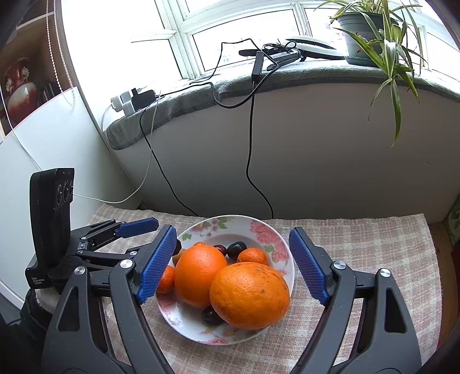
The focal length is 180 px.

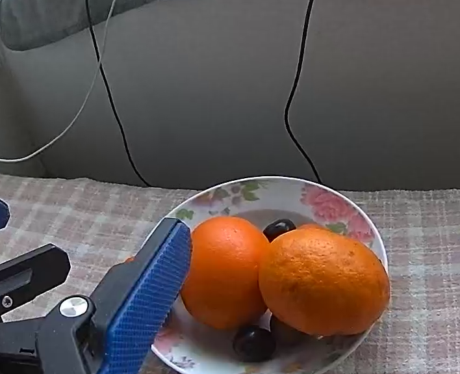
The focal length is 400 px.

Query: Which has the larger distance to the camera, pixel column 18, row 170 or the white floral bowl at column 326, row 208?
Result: Pixel column 18, row 170 sits farther back.
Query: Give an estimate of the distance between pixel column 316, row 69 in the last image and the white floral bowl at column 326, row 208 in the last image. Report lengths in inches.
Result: About 7.0 inches, straight-line.
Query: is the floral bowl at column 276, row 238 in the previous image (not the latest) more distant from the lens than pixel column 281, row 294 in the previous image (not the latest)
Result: Yes
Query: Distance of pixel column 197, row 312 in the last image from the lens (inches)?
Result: Somewhere near 9.6 inches.
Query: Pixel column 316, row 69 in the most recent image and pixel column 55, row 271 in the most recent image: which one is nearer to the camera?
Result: Pixel column 55, row 271 in the most recent image, it seems.
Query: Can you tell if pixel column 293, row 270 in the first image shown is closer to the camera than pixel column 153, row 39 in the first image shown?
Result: Yes
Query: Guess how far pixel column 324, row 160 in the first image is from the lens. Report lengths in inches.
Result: Approximately 12.1 inches.
